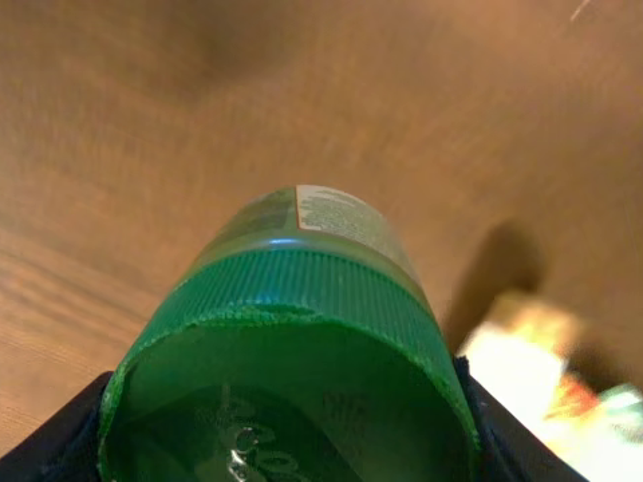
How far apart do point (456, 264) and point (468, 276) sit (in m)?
0.013

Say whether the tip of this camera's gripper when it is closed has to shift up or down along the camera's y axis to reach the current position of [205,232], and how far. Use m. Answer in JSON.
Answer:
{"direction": "up", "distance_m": 0.040}

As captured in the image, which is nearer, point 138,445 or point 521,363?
point 138,445

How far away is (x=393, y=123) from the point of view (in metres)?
0.288

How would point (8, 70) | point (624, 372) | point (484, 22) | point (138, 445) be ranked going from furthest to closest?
point (624, 372), point (484, 22), point (8, 70), point (138, 445)

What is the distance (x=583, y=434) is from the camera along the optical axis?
319 millimetres

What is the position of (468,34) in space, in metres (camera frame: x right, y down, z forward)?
(0.095, -0.135, 0.292)

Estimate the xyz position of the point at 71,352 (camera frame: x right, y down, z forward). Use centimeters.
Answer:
(-15.8, 7.1, 26.0)

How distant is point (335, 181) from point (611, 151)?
0.199 metres

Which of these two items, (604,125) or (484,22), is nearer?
(484,22)

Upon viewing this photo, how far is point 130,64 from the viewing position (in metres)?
0.249

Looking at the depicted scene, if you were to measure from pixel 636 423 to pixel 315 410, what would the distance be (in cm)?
36.1

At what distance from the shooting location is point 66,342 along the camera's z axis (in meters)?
0.259

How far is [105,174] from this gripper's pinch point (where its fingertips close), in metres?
0.214

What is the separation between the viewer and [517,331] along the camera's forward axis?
12.52 inches

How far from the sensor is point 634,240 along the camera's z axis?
337 mm

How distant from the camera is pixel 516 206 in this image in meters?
0.314

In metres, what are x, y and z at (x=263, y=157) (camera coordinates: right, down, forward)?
(-0.037, -0.053, 0.272)

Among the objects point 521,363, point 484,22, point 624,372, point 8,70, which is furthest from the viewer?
point 624,372

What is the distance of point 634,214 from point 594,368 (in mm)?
116

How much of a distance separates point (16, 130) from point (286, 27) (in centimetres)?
17.4

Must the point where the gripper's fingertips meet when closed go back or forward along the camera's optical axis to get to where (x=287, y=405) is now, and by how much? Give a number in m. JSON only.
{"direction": "back", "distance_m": 0.021}

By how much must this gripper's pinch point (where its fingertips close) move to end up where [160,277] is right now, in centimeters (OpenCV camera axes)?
(-9.2, -1.1, 17.3)

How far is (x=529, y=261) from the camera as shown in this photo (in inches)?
12.64

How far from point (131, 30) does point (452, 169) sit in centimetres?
22.0

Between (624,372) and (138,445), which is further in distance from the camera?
(624,372)

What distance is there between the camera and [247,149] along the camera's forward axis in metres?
0.270
